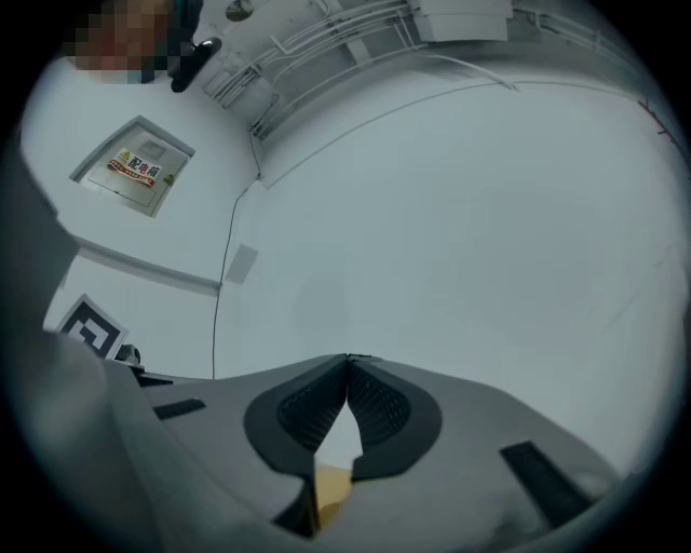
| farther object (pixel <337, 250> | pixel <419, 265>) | Pixel <337, 250> |
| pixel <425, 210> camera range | 42.0 cm |
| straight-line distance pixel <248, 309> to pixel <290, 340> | 30.1 cm |
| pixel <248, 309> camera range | 66.1 cm |
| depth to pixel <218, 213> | 70.1 cm |
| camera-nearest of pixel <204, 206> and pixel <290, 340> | Pixel <290, 340> |
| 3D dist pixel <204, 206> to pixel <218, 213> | 8.1 cm |
